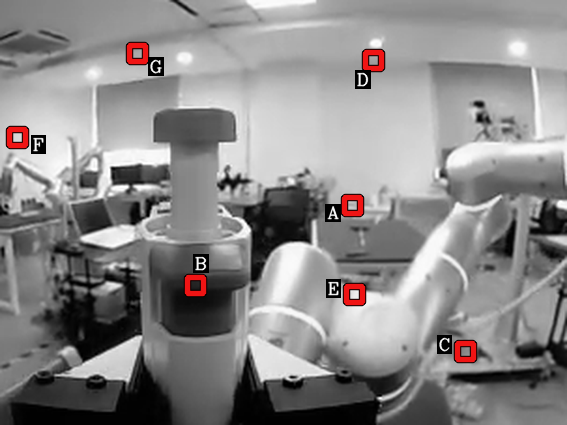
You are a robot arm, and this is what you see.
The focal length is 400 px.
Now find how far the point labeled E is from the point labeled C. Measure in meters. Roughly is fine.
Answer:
2.2 m
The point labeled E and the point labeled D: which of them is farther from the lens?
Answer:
The point labeled D
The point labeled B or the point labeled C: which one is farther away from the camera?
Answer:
The point labeled C
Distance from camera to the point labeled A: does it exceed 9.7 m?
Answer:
Nope
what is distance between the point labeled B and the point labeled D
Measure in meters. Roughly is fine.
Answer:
5.7 m
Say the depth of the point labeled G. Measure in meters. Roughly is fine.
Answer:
4.2 m
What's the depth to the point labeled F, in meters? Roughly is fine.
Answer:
4.6 m
